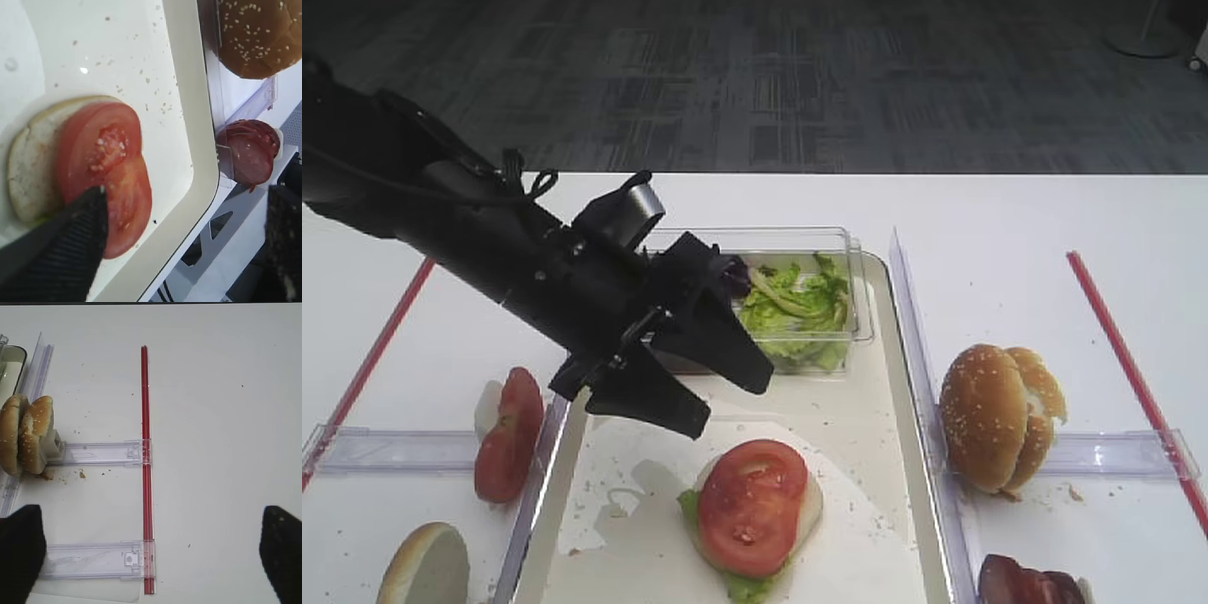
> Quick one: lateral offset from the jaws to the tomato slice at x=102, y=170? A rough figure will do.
left by 0.05 meters
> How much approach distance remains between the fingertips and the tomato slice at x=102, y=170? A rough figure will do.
roughly 0.05 meters
